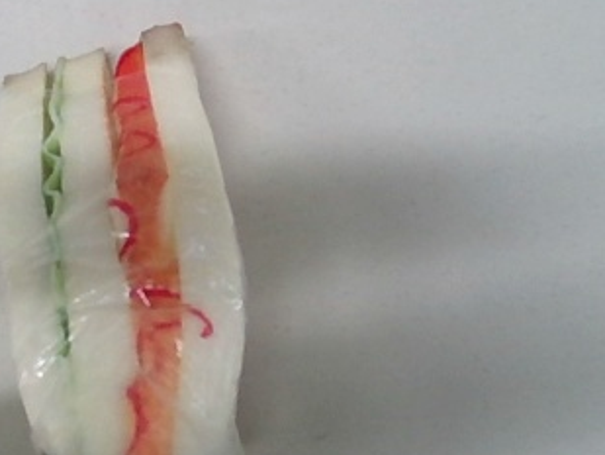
Point 382,171 appears at a camera distance of 22.7 centimetres.
The z-distance from the camera to point 237,181 is 21.7 centimetres.
From the viewpoint of this photo, point 212,185 is 15.4 centimetres away.
From the lens, point 89,42 is about 20.0 centimetres away.
The camera depth at point 202,295 is 14.4 centimetres.
Point 42,53 lies at roughly 19.7 centimetres from the camera.
Relative to the camera, point 147,271 sits at a depth of 14.3 centimetres.
